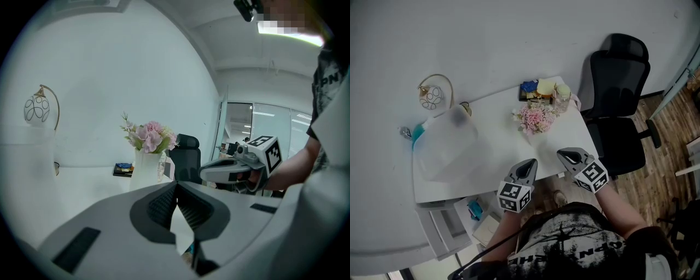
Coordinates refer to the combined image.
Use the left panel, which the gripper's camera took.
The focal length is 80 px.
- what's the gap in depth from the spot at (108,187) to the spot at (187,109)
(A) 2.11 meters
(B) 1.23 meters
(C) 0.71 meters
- C
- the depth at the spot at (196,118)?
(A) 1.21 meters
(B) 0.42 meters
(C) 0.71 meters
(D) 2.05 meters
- A
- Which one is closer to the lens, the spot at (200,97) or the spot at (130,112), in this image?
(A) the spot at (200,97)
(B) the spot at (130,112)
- B
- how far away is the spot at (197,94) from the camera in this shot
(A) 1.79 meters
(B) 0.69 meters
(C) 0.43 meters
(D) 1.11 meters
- D
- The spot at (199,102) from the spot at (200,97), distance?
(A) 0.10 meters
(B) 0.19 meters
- A
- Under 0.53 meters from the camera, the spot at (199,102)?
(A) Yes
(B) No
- B
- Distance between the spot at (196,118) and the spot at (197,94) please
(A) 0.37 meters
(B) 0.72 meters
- A
